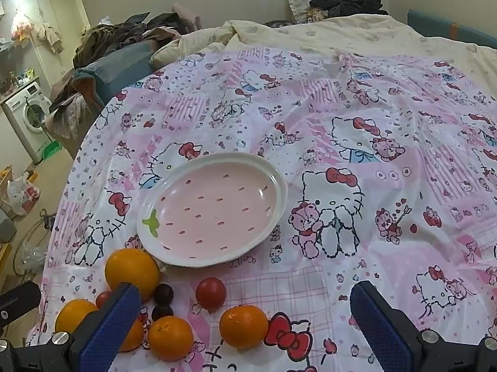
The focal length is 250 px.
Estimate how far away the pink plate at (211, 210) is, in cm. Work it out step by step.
Physical span ≈ 19.5 cm
Edges: (142, 245), (281, 175)
Apparent span = √((281 - 142)² + (245 - 175)²) = 156 px
Depth = focal length · physical span / apparent span = 250 · 19.5 / 156 = 31.2 cm
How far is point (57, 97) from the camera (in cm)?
76.6
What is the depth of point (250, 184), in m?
0.357
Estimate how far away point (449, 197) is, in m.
0.258
